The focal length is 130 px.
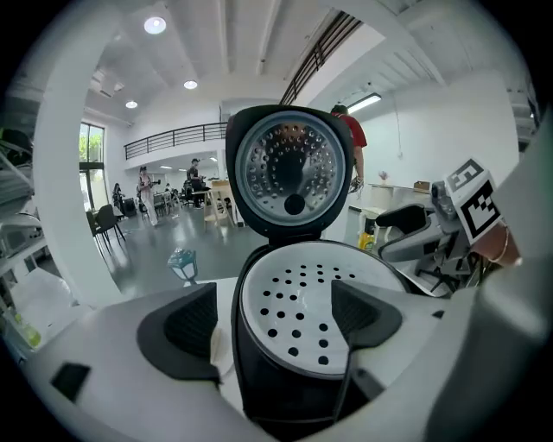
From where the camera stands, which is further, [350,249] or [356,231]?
[356,231]

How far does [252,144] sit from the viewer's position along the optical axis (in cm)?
21.4

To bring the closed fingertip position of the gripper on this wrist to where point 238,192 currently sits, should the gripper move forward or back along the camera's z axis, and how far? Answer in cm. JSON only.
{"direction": "forward", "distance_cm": 12.7}

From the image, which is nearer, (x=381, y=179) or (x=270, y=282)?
(x=270, y=282)

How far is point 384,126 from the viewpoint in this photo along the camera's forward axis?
1.742 meters

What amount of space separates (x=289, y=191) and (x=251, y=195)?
3.05 inches

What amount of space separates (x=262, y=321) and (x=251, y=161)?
0.850 ft

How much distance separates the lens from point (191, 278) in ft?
0.958

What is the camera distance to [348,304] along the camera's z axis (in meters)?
0.060

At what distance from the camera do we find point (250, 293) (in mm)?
168

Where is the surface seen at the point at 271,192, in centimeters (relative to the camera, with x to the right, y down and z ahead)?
(-1.0, -5.6, 26.2)

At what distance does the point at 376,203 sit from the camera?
1.954 m

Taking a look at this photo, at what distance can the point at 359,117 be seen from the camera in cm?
222.2

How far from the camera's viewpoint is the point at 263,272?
21.5cm

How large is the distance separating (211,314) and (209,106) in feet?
22.386

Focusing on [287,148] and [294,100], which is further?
[294,100]

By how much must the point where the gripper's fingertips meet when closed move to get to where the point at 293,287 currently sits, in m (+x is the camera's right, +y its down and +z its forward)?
(0.020, 0.062, 0.097)

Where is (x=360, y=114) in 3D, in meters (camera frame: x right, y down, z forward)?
(1.884, -2.391, 2.146)

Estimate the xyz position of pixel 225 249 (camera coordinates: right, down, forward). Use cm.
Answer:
(-71.2, 39.5, 170.3)

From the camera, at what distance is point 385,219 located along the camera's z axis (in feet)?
0.671

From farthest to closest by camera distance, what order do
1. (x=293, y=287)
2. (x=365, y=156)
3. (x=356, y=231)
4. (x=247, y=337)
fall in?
1. (x=365, y=156)
2. (x=356, y=231)
3. (x=293, y=287)
4. (x=247, y=337)

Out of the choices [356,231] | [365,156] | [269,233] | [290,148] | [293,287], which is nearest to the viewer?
[293,287]

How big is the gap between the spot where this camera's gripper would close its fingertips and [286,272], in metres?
0.142

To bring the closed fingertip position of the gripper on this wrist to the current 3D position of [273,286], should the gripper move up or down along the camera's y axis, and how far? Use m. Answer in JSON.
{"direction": "down", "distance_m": 0.058}

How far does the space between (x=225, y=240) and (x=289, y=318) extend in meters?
1.938

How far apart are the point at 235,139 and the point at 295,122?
0.381 feet

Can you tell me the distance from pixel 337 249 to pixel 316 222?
0.078 metres
